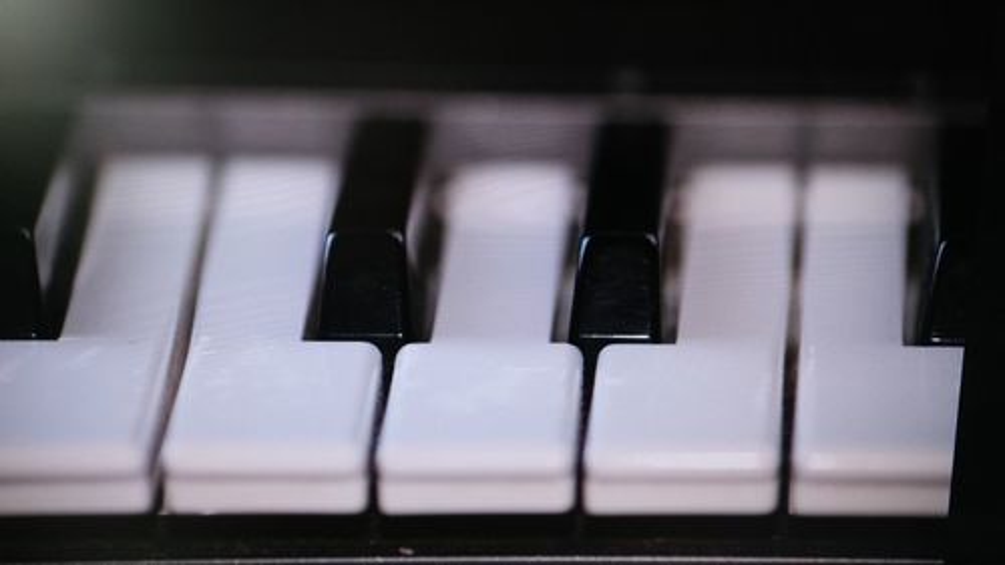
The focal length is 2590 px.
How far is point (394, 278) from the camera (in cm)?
29.7
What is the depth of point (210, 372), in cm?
29.4
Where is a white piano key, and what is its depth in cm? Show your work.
Pixel: (264, 362)
Opposite edges: (268, 511), (276, 157)
Span in pixels = √((276 - 268)² + (511 - 157)²) = 354 px
Real span ≈ 4.0 cm
Depth = focal length · real span / span in pixels = 2590 · 4.0 / 354 = 29.3 cm
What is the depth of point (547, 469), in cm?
28.1
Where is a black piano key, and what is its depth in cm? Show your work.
Pixel: (622, 240)
Opposite edges: (610, 342), (634, 123)
Span in pixels = √((634 - 610)² + (342 - 123)²) = 220 px
Real span ≈ 2.5 cm
Depth = focal length · real span / span in pixels = 2590 · 2.5 / 220 = 29.4 cm
